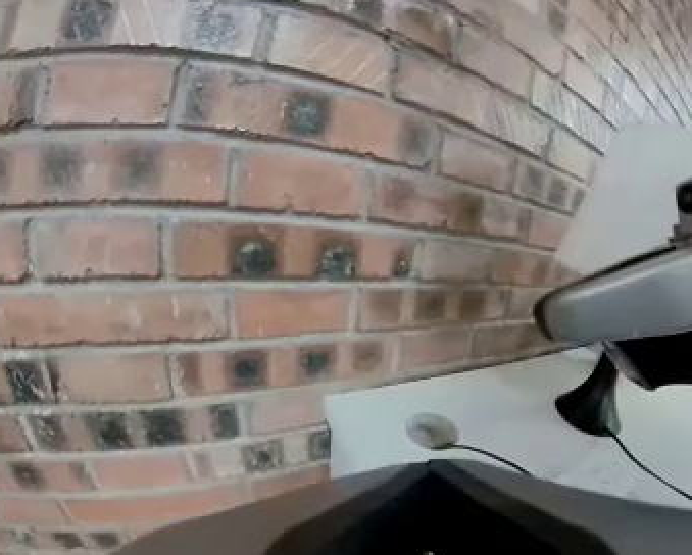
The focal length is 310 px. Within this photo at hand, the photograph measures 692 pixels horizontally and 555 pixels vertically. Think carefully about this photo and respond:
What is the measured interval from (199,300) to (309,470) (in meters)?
0.26

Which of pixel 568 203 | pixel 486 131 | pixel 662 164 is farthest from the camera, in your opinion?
pixel 568 203

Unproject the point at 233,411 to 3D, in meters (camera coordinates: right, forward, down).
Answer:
(-0.124, 0.311, 0.138)

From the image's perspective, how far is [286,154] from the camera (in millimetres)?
266

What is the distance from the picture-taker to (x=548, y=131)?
0.34 m

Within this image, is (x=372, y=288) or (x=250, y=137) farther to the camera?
(x=372, y=288)

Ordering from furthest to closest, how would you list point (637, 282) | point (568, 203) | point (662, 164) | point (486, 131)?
point (568, 203)
point (486, 131)
point (662, 164)
point (637, 282)

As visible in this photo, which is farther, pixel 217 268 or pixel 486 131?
pixel 486 131

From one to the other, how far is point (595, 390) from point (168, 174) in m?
0.51

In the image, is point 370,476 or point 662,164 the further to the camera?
point 662,164

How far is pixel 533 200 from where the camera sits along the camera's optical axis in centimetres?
36.9

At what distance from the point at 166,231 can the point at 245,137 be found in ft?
0.33

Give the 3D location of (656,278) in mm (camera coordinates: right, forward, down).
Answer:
(116, 81, -3)

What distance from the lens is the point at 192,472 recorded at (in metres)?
0.31

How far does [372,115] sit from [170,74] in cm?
17.4

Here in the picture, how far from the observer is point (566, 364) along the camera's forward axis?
45.3 cm

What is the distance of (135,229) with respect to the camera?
0.24 m

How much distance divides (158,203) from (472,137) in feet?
1.03

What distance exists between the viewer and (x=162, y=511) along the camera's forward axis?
0.31m

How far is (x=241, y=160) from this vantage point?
25.6 cm

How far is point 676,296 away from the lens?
2.98 inches

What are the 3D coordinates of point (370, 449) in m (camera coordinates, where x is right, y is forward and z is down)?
(0.018, 0.262, 0.161)

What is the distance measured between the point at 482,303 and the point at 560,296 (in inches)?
11.77
